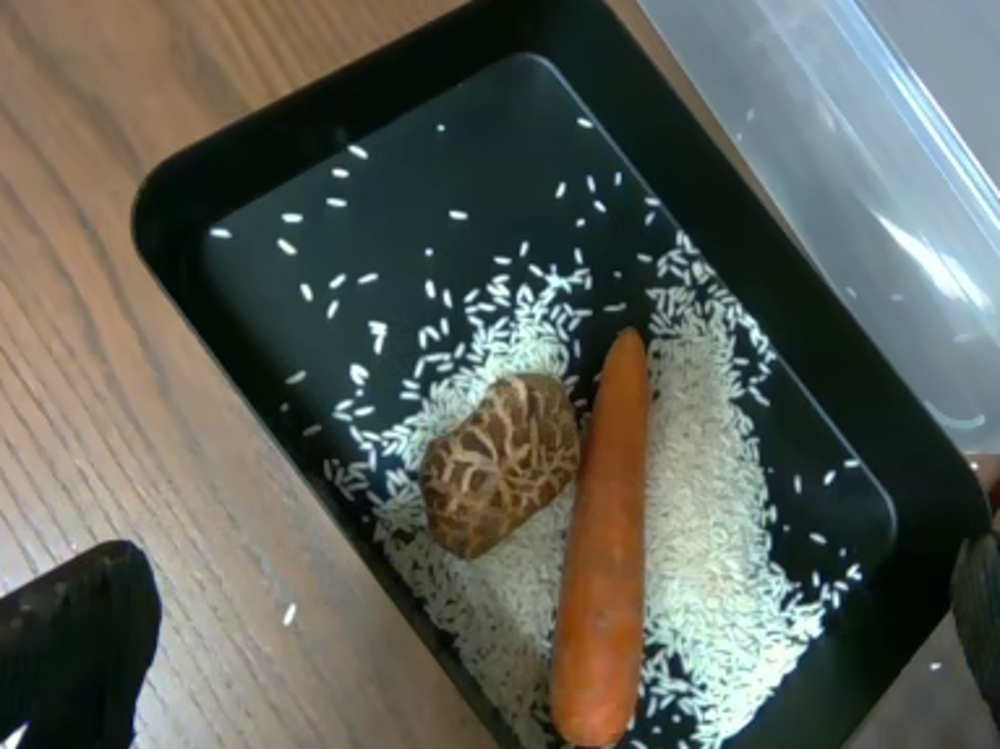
Along the approach axis, how far is the orange carrot @ (601,531) ahead of the jaws? Answer in a sentence.
Answer: Counting only the direction the gripper points, the orange carrot @ (601,531) is ahead of the jaw tips by 142 millimeters.
The shallow black rectangular tray @ (241,228) sits on which side of the fingers, left or right? Answer in a sentence.
Answer: Relative to the end effector, the shallow black rectangular tray @ (241,228) falls on the left.
Operator question: is the white rice grains @ (724,518) on the right of the gripper?
Answer: yes
